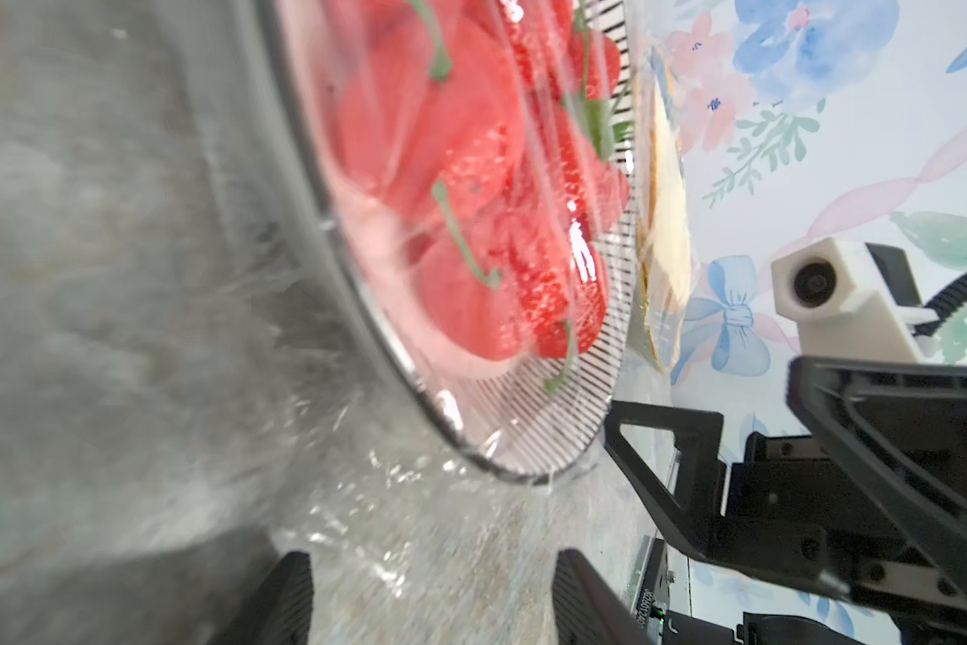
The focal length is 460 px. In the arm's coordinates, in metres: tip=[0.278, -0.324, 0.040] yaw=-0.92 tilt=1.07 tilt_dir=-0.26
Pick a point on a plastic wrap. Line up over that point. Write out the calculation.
Plastic wrap: pixel (510, 9)
Going straight down, the gripper lands at: (346, 538)
Gap right in the image ~ -0.001 m
Gap up in the image ~ 0.108 m
Image right, in the arm's axes = (cos(yaw), sin(yaw)) = (cos(-0.92), sin(-0.92)) = (0.606, -0.796)
Image up, in the arm's axes = (-sin(yaw), cos(yaw)) = (0.796, 0.606)
Move = gap right * image right + gap up * image up = -0.001 * (0.606, -0.796) + 0.108 * (0.796, 0.606) = (0.085, 0.066) m
Target = tip + move = (0.278, -0.324) + (0.085, 0.066) = (0.363, -0.258) m
Length of the move = sqrt(0.085**2 + 0.066**2) = 0.108 m
Lined up before the move (within 0.02 m)? 0.108 >= 0.02, so no
